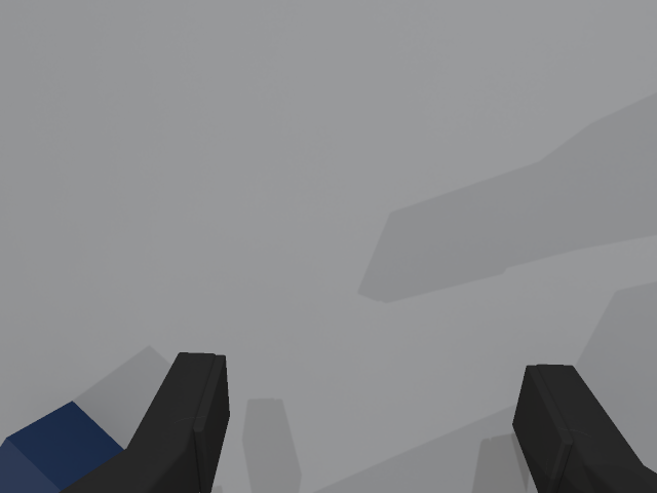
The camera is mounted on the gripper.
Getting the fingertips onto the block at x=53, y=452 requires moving 8.2 centimetres to the left, 3.4 centimetres down and 1.3 centimetres forward.
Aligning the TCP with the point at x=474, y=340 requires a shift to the right.
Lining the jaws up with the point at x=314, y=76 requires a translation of 1.4 centimetres to the left and 5.6 centimetres up.
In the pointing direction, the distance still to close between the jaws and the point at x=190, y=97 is 5.2 centimetres.
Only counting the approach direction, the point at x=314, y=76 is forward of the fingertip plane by 4.6 centimetres.
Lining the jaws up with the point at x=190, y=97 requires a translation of 4.6 centimetres to the left and 5.0 centimetres up.
